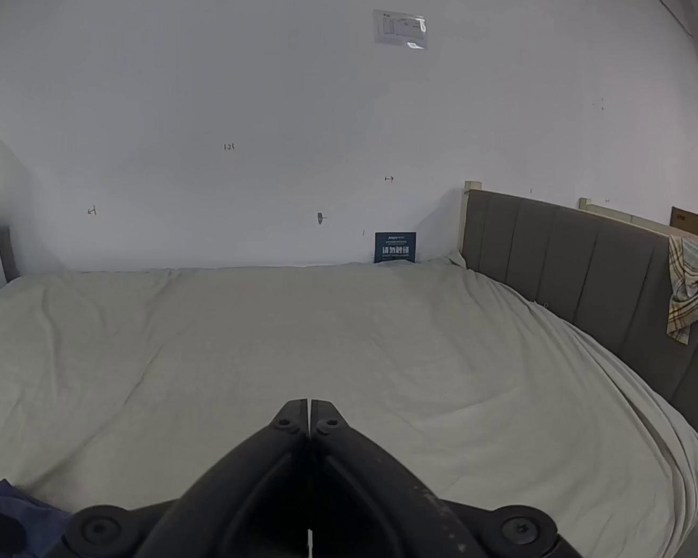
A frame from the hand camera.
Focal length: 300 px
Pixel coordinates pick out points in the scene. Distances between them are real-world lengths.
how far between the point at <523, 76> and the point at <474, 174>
591 mm

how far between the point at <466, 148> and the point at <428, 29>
535 mm

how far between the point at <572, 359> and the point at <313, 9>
1368 mm

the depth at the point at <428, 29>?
950 mm

